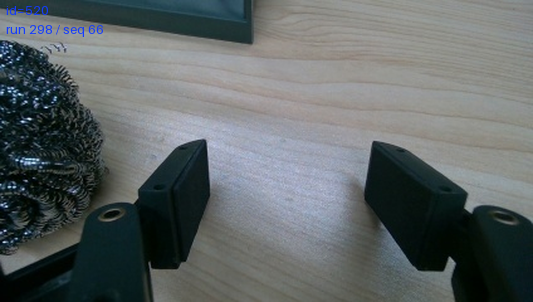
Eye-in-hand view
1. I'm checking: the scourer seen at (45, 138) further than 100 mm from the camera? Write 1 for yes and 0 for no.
0
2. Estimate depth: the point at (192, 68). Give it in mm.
137
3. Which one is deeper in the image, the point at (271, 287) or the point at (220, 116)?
point at (220, 116)
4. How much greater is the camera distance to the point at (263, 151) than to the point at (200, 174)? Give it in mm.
31
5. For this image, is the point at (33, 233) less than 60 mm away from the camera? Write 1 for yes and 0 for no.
0
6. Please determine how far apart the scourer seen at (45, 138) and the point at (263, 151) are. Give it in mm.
72
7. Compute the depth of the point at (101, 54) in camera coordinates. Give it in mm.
142
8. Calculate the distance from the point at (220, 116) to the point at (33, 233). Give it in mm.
76
